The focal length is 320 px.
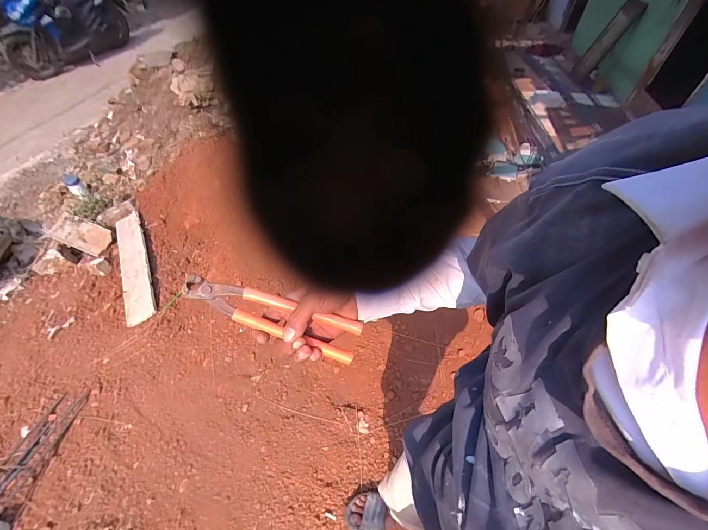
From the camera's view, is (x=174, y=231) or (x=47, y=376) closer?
(x=47, y=376)

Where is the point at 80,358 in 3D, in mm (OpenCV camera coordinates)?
(-1435, 491, 1680)

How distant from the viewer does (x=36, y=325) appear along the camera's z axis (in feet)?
6.063

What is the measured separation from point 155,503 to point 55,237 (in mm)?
1908

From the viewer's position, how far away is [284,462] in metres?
1.275

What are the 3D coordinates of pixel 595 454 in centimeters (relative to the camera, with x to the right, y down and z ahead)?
(14.9, 11.7, 19.9)

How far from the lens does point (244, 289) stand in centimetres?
39.5

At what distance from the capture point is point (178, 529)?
3.721 feet

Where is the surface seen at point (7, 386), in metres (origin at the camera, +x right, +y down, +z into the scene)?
(-1.759, 0.620, 1.629)

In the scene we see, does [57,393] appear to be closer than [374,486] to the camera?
No

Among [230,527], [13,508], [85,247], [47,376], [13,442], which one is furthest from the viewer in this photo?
[85,247]

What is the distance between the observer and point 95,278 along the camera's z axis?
198.7cm

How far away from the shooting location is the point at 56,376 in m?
1.635

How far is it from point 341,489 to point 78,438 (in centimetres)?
117.6

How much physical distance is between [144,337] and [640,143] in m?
2.018

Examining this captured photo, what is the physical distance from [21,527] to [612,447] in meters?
2.007

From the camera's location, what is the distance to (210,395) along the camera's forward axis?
1446mm

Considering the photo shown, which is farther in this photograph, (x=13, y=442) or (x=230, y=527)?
(x=13, y=442)

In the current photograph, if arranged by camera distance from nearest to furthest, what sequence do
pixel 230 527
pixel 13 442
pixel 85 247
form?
pixel 230 527, pixel 13 442, pixel 85 247

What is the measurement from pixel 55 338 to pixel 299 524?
1668 millimetres

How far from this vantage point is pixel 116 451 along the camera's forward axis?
134.4cm

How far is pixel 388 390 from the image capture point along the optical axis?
4.799 feet

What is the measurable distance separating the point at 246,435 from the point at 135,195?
1.919m
